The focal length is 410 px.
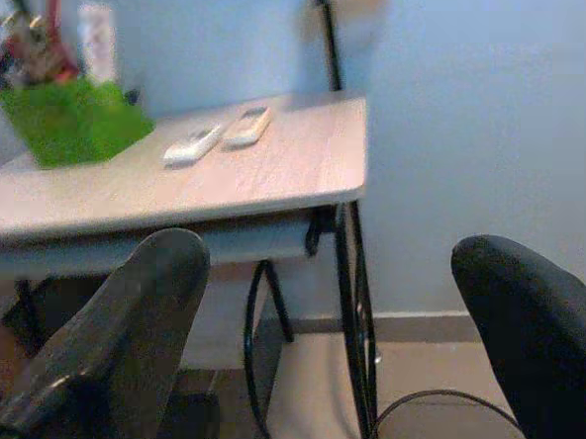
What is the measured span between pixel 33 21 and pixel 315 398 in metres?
0.886

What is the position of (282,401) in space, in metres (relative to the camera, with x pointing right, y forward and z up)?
(-0.024, 0.945, -0.427)

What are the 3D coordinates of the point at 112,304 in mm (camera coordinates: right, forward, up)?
(-30, 67, -14)

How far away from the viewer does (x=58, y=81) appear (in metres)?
0.599

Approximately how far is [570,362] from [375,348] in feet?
3.325

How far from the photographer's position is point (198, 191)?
0.441 metres

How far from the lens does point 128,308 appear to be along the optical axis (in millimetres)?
66

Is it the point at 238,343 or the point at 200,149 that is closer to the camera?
the point at 200,149

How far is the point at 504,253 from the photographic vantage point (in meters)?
0.085

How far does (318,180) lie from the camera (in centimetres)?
40.1

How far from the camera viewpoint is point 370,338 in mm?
987

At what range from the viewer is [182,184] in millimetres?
469

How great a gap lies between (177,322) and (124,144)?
66.2cm

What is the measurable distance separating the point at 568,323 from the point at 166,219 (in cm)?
39.9

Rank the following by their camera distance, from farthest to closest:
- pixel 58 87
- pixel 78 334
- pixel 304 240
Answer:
pixel 58 87
pixel 304 240
pixel 78 334

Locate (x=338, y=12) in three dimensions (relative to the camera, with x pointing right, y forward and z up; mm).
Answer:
(76, 674, 351)

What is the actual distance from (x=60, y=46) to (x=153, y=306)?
0.676 meters

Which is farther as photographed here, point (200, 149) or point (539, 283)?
point (200, 149)

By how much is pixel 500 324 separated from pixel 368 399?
699mm

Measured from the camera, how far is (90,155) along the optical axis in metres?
0.633

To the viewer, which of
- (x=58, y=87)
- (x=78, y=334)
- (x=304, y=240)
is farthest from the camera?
(x=58, y=87)

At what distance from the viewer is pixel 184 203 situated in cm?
42.4

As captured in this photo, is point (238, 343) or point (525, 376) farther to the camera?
point (238, 343)
